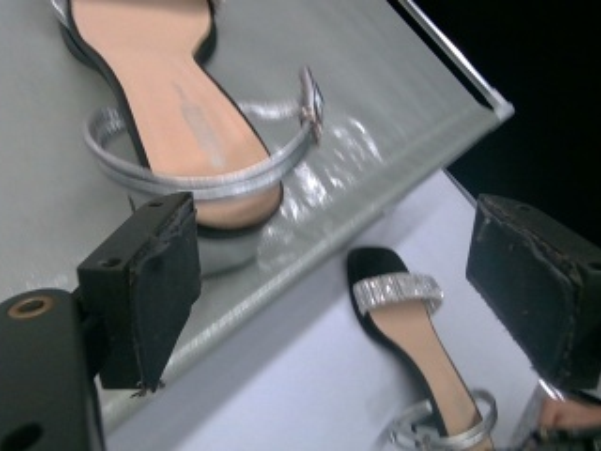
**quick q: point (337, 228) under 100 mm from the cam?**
No.

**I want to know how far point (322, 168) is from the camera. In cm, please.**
Roughly 26 cm.

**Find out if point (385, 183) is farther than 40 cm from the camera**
No.

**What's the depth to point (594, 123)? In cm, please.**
Roughly 50 cm.

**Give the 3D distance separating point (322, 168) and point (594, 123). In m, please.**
Roughly 0.44 m.

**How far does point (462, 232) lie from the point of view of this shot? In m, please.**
Roughly 0.56 m.

